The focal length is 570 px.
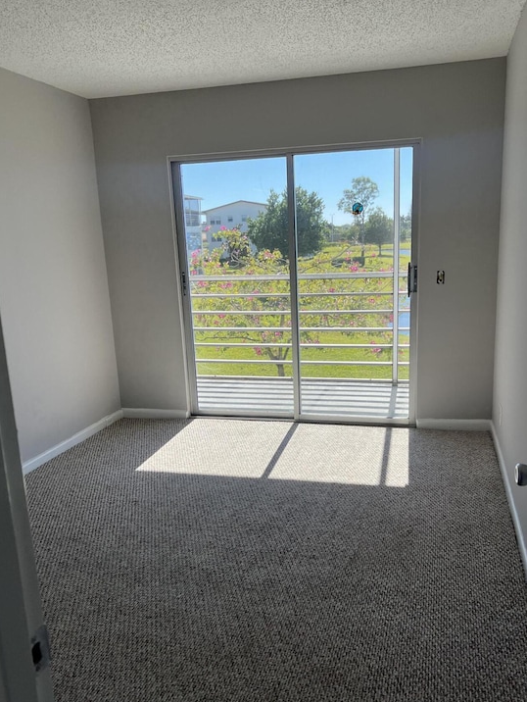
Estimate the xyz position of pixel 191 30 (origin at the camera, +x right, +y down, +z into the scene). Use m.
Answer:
(-0.38, -1.71, 3.12)

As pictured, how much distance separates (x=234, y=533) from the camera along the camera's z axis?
289cm

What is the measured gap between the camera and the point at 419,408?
14.4 ft

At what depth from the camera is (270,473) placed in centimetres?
364

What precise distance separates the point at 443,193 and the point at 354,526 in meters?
2.48

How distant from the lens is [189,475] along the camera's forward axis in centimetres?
367

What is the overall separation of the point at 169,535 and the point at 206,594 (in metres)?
0.57

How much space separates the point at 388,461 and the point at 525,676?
6.39ft

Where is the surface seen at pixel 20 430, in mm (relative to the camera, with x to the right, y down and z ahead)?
(-1632, 538, 3840)

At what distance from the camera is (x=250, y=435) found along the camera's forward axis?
4372 mm

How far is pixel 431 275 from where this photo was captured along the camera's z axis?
4.17 metres

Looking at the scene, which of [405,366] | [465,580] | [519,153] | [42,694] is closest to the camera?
[42,694]

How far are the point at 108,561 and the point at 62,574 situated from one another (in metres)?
0.21

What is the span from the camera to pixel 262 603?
7.60 ft

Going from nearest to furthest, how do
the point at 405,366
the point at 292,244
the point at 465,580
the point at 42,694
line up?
the point at 42,694
the point at 465,580
the point at 292,244
the point at 405,366

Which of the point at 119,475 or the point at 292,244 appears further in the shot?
the point at 292,244

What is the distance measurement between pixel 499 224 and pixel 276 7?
210cm

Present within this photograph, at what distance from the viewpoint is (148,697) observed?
1.84 metres

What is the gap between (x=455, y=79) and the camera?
154 inches

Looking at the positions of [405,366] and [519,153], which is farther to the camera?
[405,366]

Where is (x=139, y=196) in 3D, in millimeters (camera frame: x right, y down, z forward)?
(-989, -1230, 4629)

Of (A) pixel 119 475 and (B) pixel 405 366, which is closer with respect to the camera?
(A) pixel 119 475

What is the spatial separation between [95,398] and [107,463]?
2.77ft
